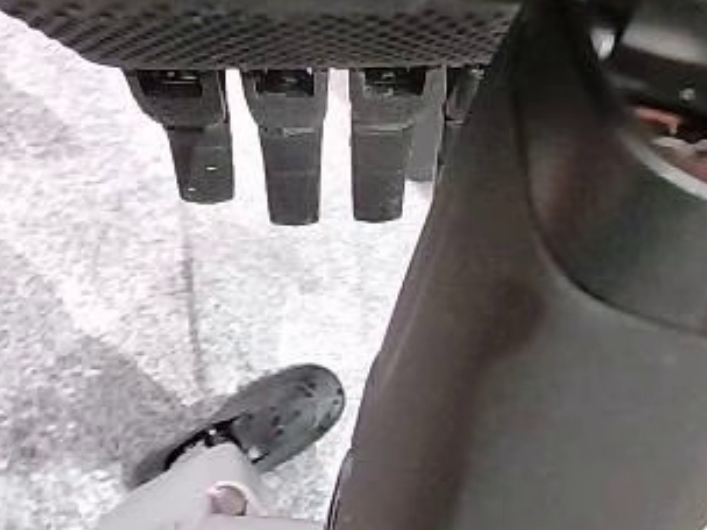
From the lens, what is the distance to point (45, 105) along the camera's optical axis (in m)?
0.583

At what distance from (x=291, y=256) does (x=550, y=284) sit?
548 mm

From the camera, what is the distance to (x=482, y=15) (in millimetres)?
77

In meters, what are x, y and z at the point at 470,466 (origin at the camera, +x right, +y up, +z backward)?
(0.011, -0.019, -0.066)

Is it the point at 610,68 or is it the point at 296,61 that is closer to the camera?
the point at 610,68

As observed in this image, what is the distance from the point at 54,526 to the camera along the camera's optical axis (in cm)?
52.0

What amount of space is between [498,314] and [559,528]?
0.023 metres

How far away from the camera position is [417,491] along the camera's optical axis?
2.87 inches

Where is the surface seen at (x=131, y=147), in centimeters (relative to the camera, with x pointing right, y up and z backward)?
(-18.7, 9.8, -59.0)

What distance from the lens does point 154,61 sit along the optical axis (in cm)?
9.3

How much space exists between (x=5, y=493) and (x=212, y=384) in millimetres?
169

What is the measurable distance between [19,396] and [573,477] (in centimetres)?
55.2

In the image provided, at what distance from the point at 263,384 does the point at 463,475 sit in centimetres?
50.2

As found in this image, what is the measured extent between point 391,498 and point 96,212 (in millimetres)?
545

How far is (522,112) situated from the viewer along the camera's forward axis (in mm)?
56

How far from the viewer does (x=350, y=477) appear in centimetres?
8.7

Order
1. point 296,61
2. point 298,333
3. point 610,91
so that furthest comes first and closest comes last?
point 298,333 > point 296,61 > point 610,91

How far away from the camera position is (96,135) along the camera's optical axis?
58.6cm

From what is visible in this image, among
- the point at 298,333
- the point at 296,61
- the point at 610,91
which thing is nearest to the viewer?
the point at 610,91

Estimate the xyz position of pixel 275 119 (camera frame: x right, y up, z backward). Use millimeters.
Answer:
(-17, 31, -152)

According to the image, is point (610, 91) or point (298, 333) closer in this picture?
point (610, 91)

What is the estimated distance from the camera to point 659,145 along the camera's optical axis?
4.8 centimetres
